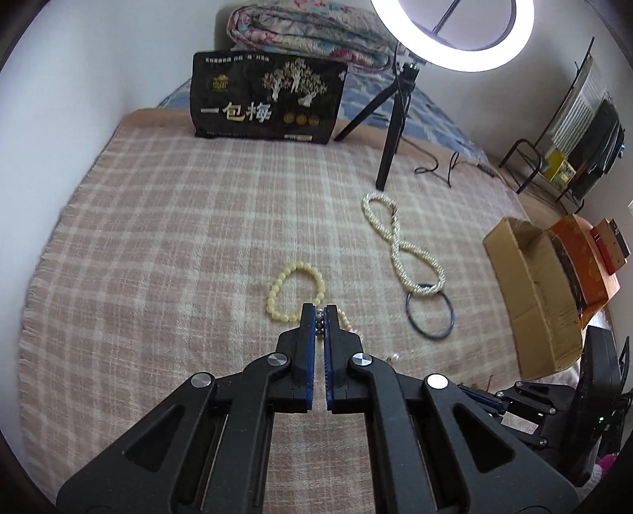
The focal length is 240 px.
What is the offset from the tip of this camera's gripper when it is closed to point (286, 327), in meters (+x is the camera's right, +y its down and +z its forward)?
(-0.027, 0.036, 0.080)

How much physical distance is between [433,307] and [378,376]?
0.720ft

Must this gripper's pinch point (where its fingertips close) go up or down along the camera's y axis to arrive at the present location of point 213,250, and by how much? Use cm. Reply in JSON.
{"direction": "up", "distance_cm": 3.4}

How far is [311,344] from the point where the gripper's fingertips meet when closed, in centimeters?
3.5

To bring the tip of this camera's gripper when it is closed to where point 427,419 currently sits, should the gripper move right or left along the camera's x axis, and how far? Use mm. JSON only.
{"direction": "right", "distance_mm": 33}

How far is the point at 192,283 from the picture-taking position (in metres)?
0.209

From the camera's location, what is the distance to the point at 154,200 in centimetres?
25.0

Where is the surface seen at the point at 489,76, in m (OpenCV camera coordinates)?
(1.278, -1.271, 1.103)

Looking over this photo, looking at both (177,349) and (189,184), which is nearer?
(177,349)

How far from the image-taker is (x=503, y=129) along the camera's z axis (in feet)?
4.789

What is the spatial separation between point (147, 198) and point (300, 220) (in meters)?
0.200

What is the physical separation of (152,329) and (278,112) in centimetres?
33.7

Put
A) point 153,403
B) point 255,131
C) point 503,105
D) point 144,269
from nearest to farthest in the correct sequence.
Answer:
point 153,403, point 144,269, point 255,131, point 503,105

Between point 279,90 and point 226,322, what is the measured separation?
0.325 m

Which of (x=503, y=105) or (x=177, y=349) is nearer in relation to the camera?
(x=177, y=349)

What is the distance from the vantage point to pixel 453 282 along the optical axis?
0.283 meters

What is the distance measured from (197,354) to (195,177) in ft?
0.733

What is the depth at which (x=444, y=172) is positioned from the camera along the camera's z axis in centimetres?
44.9

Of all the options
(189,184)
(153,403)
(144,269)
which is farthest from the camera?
(189,184)

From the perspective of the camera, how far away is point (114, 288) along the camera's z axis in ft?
0.588

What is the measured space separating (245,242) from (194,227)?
0.062 meters

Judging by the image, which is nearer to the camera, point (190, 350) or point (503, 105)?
point (190, 350)

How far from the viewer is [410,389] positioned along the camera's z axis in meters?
0.067

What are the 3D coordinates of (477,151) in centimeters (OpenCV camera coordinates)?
(55.6, -33.6, 66.0)

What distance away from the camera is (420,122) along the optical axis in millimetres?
655

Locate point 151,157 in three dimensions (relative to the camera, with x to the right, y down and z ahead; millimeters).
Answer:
(-253, -140, 291)

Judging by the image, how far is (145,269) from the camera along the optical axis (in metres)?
0.202
